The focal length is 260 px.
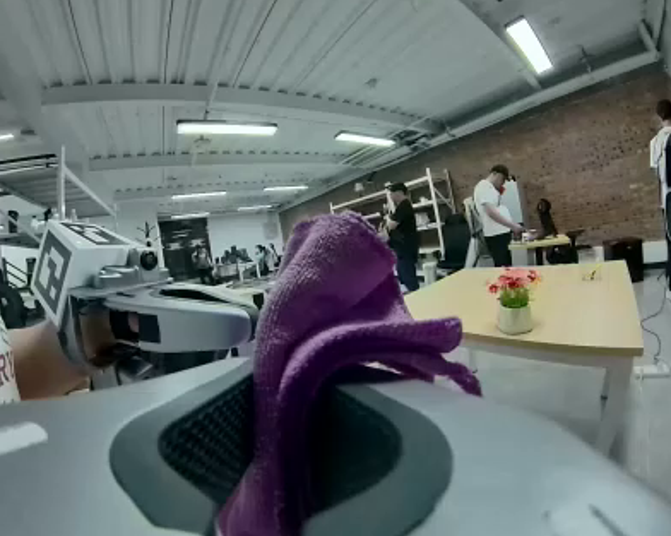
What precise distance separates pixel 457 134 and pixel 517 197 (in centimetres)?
167.1

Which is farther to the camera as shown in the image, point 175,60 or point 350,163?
point 350,163

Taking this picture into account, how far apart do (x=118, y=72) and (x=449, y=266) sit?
16.806ft

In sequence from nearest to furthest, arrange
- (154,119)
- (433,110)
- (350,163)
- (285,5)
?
1. (285,5)
2. (154,119)
3. (433,110)
4. (350,163)

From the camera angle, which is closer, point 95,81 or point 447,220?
point 95,81

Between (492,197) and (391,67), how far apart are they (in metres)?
1.853

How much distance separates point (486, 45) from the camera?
213.9 centimetres

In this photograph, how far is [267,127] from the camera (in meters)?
2.752

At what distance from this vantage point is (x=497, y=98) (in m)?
3.549

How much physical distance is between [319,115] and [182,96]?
1.832 meters

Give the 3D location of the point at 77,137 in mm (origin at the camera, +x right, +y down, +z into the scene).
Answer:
(-3331, -1624, 2077)

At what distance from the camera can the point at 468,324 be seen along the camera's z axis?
920mm

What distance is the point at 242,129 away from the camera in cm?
258.6

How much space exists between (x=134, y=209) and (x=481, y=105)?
6.974 m

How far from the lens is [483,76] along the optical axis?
9.273ft

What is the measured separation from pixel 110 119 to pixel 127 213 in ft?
8.913

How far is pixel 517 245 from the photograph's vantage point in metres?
2.445

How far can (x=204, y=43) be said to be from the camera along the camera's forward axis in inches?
59.10

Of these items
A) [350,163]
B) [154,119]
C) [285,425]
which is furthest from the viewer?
[350,163]

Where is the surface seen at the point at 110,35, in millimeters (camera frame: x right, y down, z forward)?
(-1651, -1741, 1001)

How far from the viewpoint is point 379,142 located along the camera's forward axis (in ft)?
13.008

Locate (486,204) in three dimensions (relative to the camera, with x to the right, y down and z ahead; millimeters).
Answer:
(1633, -626, 2581)

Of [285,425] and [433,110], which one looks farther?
[433,110]
